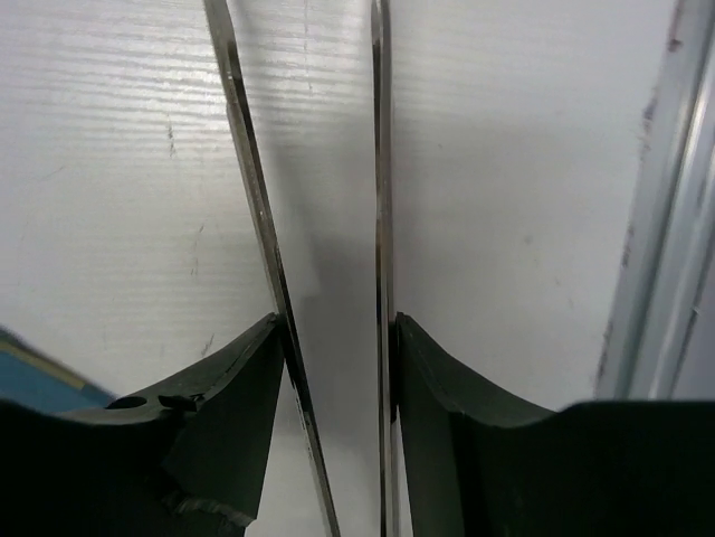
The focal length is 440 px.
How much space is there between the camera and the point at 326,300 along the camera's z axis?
0.169 m

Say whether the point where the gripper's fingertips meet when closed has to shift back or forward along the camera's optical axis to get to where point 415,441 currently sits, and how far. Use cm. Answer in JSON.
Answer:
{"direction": "back", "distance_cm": 5.0}

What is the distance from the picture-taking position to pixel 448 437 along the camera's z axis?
6.5 centimetres

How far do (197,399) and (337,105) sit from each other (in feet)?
0.357

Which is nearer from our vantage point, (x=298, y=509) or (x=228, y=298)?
(x=228, y=298)

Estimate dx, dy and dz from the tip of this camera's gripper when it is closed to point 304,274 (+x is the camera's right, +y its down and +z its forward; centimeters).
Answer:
(-1.4, -1.7, 1.6)

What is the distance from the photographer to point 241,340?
0.116 m

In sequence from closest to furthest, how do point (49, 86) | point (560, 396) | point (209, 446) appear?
point (209, 446) → point (49, 86) → point (560, 396)

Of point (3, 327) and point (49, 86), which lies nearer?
point (49, 86)

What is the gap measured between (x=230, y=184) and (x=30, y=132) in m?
0.066

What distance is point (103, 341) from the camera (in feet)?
0.546

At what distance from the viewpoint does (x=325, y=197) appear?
0.157m

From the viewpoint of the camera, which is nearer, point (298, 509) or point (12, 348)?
point (12, 348)

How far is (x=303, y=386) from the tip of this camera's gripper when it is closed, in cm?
4.1

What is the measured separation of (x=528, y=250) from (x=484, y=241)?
1.9cm

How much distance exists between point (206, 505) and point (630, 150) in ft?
0.582

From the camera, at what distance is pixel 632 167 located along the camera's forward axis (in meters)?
0.164

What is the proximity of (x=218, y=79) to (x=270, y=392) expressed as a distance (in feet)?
0.332

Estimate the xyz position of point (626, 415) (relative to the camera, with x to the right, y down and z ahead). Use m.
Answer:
(0.021, 0.011, 0.034)

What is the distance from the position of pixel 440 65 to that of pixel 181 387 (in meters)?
0.128

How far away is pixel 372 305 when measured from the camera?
0.171 metres

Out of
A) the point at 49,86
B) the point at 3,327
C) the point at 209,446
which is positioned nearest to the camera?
the point at 209,446

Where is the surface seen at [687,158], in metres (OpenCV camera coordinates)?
(0.127, -0.045, 0.167)

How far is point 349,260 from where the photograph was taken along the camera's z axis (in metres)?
0.165

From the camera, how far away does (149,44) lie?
0.138 meters

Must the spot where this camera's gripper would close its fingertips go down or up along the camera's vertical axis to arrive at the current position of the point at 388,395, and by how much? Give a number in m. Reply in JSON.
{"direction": "down", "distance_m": 0.033}

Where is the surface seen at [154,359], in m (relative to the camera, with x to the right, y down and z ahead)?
(-0.080, 0.033, 0.170)
